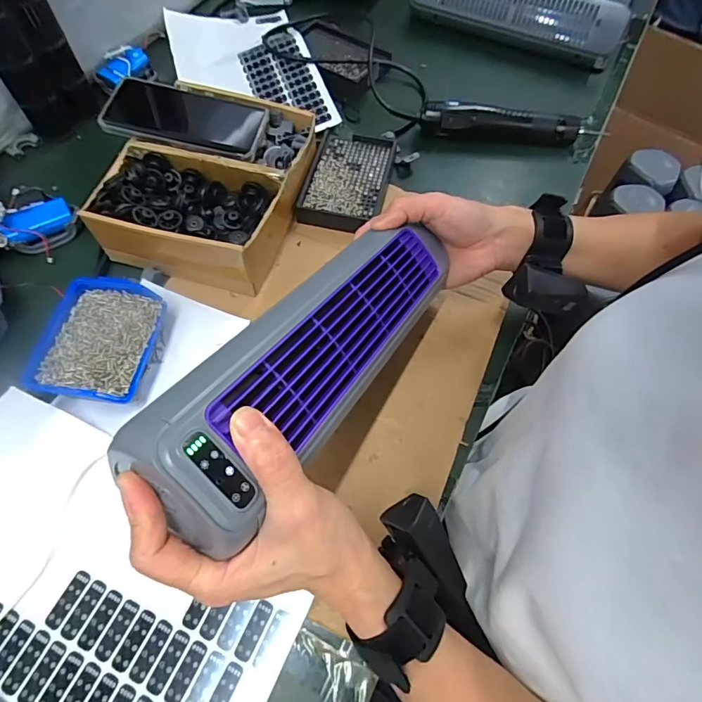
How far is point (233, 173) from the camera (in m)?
0.44
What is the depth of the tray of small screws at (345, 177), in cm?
52.7
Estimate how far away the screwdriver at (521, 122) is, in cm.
56.3
